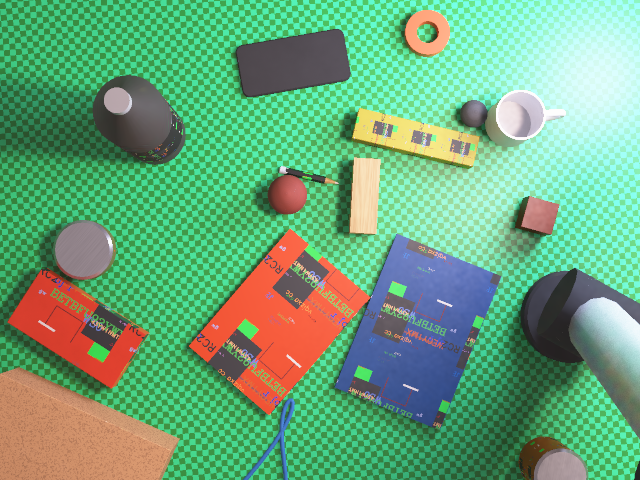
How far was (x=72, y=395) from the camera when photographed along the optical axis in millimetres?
1479

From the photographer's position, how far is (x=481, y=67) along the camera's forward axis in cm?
153.0

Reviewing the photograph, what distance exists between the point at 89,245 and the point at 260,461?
394 millimetres

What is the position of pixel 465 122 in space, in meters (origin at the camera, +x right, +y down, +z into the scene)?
(0.209, -0.169, 1.501)

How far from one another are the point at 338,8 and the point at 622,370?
0.731m

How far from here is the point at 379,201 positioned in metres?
1.523

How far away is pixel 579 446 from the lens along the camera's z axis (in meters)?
1.517

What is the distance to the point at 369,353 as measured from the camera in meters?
1.506

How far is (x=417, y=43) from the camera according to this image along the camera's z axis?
4.957 ft

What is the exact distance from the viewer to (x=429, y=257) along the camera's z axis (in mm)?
1511

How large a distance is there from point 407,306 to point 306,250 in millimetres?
167

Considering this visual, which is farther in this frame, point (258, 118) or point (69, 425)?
point (258, 118)

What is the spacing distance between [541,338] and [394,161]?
0.330 meters

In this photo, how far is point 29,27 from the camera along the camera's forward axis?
59.98 inches

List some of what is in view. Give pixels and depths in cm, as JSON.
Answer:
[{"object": "can", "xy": [84, 250], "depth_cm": 148.1}, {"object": "pencil", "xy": [306, 175], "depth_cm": 151.2}]

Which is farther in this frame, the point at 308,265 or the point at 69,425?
the point at 308,265

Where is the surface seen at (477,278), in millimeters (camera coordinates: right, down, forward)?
(228, 56, 1511)
